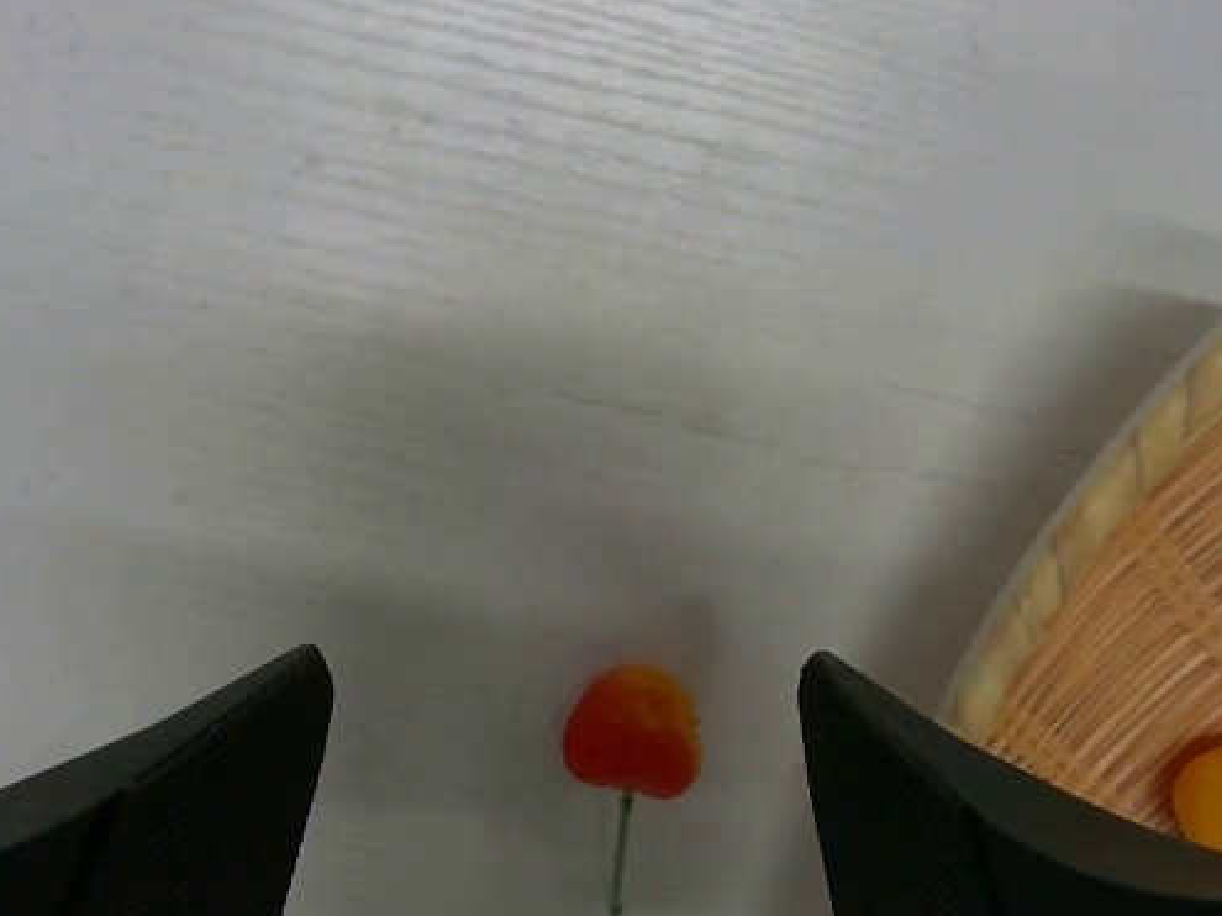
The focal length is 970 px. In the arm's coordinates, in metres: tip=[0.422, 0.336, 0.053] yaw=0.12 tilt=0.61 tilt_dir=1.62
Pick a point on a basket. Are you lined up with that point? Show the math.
Basket: at (1203, 596)
Going straight down, the gripper lands at: (561, 600)
Offset right in the picture ≈ 0.115 m
Offset up in the picture ≈ 0.004 m
Picture right, in the arm's axes = (cos(yaw), sin(yaw)) = (cos(0.12), sin(0.12)) = (0.993, 0.120)
Picture up, in the arm's axes = (-sin(yaw), cos(yaw)) = (-0.120, 0.993)
Move = offset right * picture right + offset up * picture up = 0.115 * (0.993, 0.120) + 0.004 * (-0.120, 0.993) = (0.114, 0.018) m
New position = tip + move = (0.422, 0.336) + (0.114, 0.018) = (0.536, 0.354) m
Length of the move = sqrt(0.114^2 + 0.018^2) = 0.115 m
Lined up (within 0.02 m)? 0.115 >= 0.02, so no
